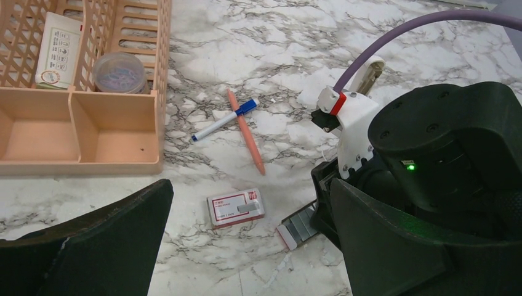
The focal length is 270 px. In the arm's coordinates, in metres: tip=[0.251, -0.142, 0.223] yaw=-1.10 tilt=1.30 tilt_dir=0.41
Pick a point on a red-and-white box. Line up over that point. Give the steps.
Red-and-white box: pixel (234, 208)
Going straight down, the gripper lands at: (216, 232)
Gap right in the picture ≈ 0.019 m
Gap up in the picture ≈ 0.028 m
Picture right, in the arm's axes = (cos(yaw), sin(yaw)) = (cos(-1.10), sin(-1.10)) = (0.454, -0.891)
Picture up, in the arm's axes = (-sin(yaw), cos(yaw)) = (0.891, 0.454)
Move = gap right × picture right + gap up × picture up = 0.019 × (0.454, -0.891) + 0.028 × (0.891, 0.454) = (0.034, -0.004) m
Goal = tip + move = (0.251, -0.142) + (0.034, -0.004) = (0.285, -0.146) m
Distance to move = √(0.034² + (-0.004)²) = 0.034 m
Lined up to begin with (within 0.02 m)? 0.034 ≥ 0.02, so no
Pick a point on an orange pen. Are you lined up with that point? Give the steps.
Orange pen: pixel (244, 126)
Going straight down, the gripper lands at: (216, 232)
Gap right in the picture ≈ 0.028 m
Gap up in the picture ≈ 0.147 m
Picture right, in the arm's axes = (cos(yaw), sin(yaw)) = (cos(-1.10), sin(-1.10)) = (0.454, -0.891)
Picture up, in the arm's axes = (-sin(yaw), cos(yaw)) = (0.891, 0.454)
Move = gap right × picture right + gap up × picture up = 0.028 × (0.454, -0.891) + 0.147 × (0.891, 0.454) = (0.144, 0.042) m
Goal = tip + move = (0.251, -0.142) + (0.144, 0.042) = (0.395, -0.100) m
Distance to move = √(0.144² + 0.042²) = 0.150 m
Lined up (within 0.02 m)? 0.150 ≥ 0.02, so no
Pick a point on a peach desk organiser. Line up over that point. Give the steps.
Peach desk organiser: pixel (77, 131)
Going straight down, the gripper lands at: (216, 232)
Gap right in the picture ≈ -0.160 m
Gap up in the picture ≈ 0.091 m
Picture right, in the arm's axes = (cos(yaw), sin(yaw)) = (cos(-1.10), sin(-1.10)) = (0.454, -0.891)
Picture up, in the arm's axes = (-sin(yaw), cos(yaw)) = (0.891, 0.454)
Move = gap right × picture right + gap up × picture up = -0.160 × (0.454, -0.891) + 0.091 × (0.891, 0.454) = (0.008, 0.184) m
Goal = tip + move = (0.251, -0.142) + (0.008, 0.184) = (0.259, 0.042) m
Distance to move = √(0.008² + 0.184²) = 0.184 m
Lined up to begin with (within 0.02 m)? 0.184 ≥ 0.02, so no
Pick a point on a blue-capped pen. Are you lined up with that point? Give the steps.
Blue-capped pen: pixel (248, 106)
Going straight down, the gripper lands at: (216, 232)
Gap right in the picture ≈ 0.032 m
Gap up in the picture ≈ 0.173 m
Picture right, in the arm's axes = (cos(yaw), sin(yaw)) = (cos(-1.10), sin(-1.10)) = (0.454, -0.891)
Picture up, in the arm's axes = (-sin(yaw), cos(yaw)) = (0.891, 0.454)
Move = gap right × picture right + gap up × picture up = 0.032 × (0.454, -0.891) + 0.173 × (0.891, 0.454) = (0.169, 0.050) m
Goal = tip + move = (0.251, -0.142) + (0.169, 0.050) = (0.420, -0.092) m
Distance to move = √(0.169² + 0.050²) = 0.176 m
Lined up (within 0.02 m)? 0.176 ≥ 0.02, so no
